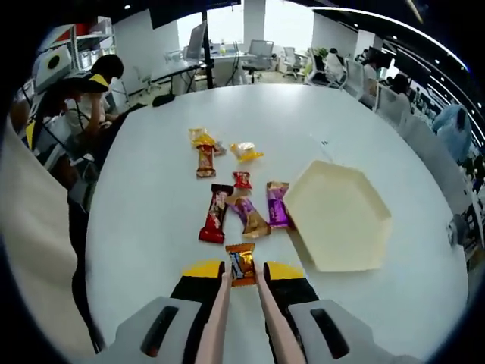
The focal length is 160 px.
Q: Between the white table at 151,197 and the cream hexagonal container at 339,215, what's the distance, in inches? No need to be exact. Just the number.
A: 13
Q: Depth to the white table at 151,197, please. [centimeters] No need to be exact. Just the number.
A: 26
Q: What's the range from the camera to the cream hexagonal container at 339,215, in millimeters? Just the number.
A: 237
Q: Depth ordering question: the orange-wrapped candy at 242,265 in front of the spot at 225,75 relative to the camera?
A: Yes
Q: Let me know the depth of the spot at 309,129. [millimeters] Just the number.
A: 398
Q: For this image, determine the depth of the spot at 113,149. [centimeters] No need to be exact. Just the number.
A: 36
